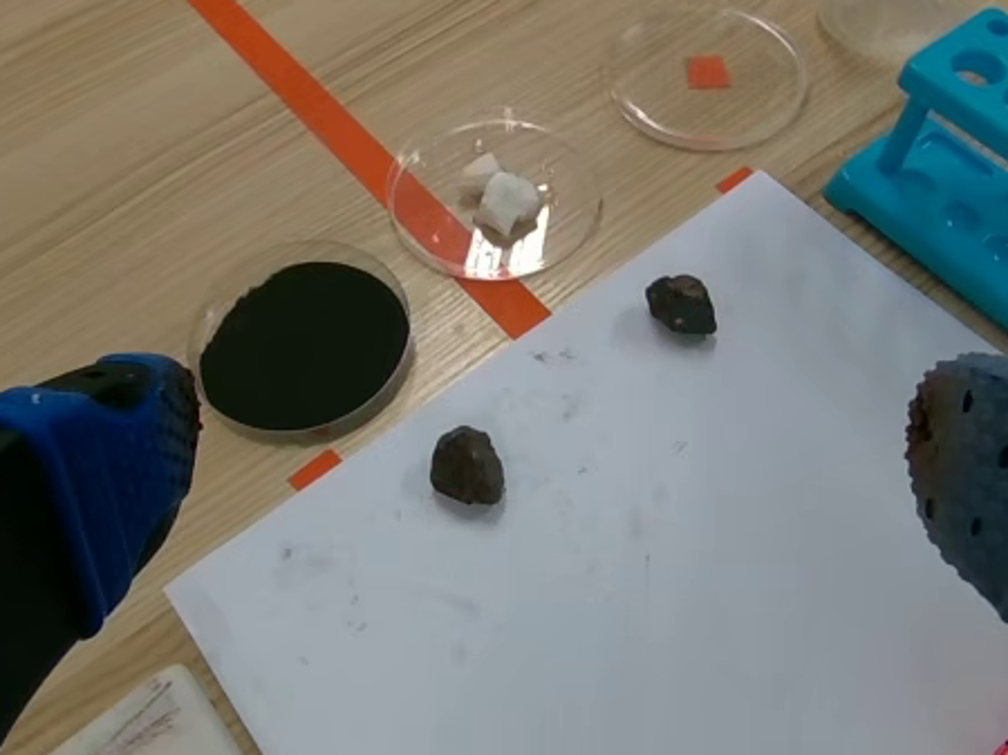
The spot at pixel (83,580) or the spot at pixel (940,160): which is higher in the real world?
the spot at pixel (83,580)
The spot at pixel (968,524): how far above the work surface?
around 20.2 centimetres
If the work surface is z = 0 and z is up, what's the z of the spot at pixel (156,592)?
around 0.0 centimetres
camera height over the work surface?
around 29.8 centimetres
